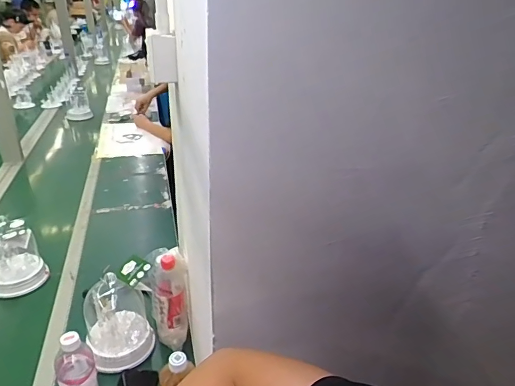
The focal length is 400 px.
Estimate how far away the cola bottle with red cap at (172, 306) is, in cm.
91.5
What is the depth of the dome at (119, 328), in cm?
89.1
